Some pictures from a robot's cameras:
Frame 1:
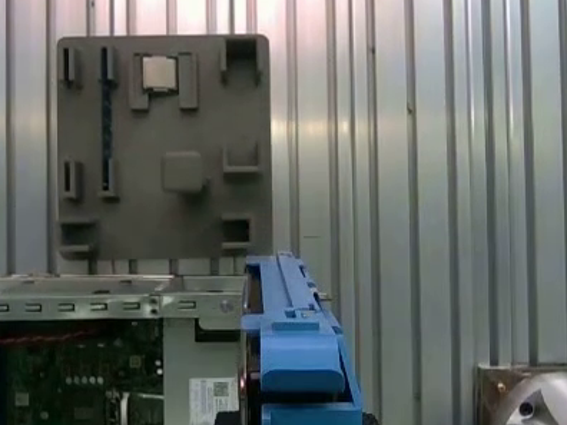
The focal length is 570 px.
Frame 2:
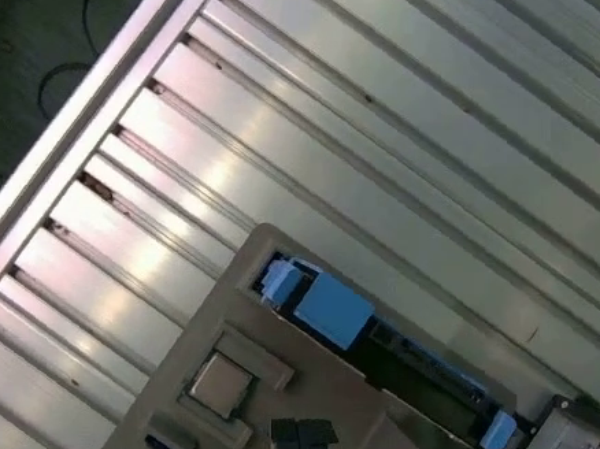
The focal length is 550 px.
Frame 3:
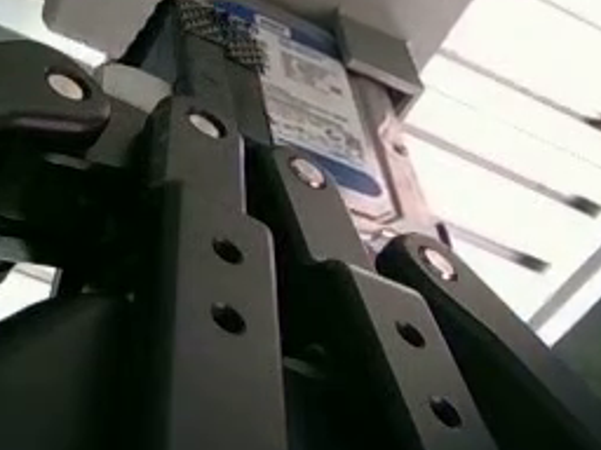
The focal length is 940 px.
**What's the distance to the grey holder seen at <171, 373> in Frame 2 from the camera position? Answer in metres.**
0.354 m

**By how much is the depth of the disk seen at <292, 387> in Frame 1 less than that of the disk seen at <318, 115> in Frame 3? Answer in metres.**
0.197 m

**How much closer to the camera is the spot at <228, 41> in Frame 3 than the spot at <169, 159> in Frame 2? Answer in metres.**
0.215 m

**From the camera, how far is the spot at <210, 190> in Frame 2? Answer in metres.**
0.374 m

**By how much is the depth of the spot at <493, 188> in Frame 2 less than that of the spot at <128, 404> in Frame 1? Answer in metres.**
0.130 m

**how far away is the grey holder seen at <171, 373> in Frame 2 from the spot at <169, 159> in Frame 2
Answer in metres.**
0.145 m

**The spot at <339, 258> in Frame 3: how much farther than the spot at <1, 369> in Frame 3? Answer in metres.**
0.039 m

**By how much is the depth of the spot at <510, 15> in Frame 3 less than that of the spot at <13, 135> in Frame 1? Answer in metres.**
0.149 m

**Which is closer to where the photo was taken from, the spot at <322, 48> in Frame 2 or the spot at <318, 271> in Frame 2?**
the spot at <318, 271> in Frame 2

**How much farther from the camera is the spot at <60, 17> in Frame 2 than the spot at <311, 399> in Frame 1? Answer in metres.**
1.062 m

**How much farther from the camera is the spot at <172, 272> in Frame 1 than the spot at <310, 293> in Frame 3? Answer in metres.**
0.445 m

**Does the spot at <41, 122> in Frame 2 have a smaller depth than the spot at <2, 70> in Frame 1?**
no

